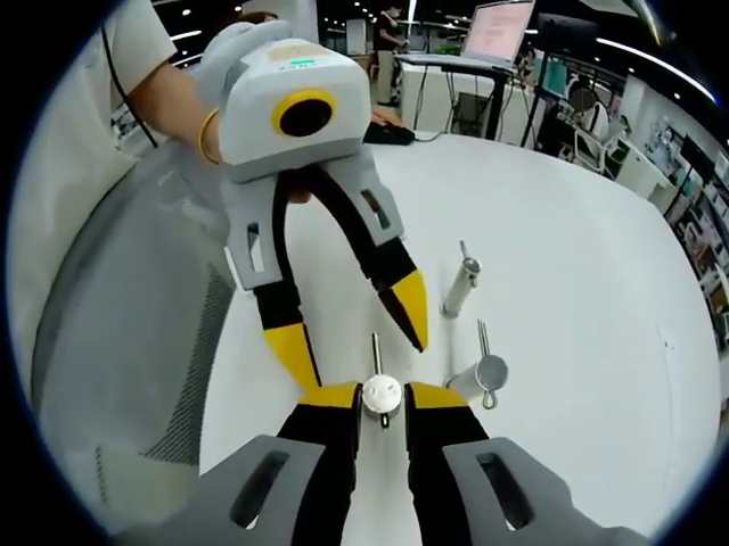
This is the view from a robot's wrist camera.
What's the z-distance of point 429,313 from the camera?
19.8 centimeters.

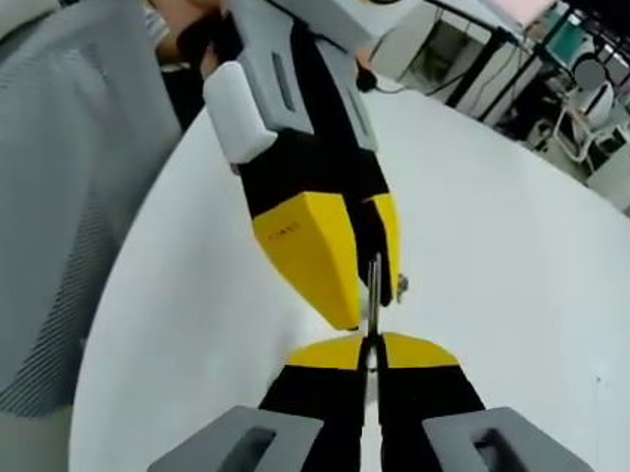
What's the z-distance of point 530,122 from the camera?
174.5 centimeters.

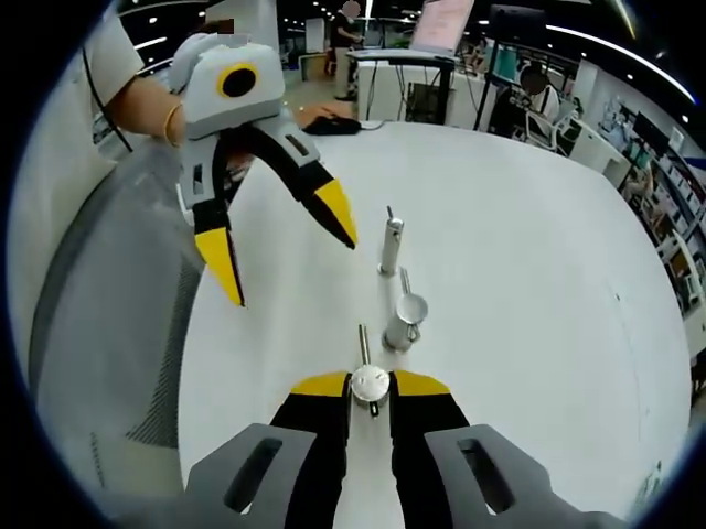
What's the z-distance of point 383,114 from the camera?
163.3 centimeters.

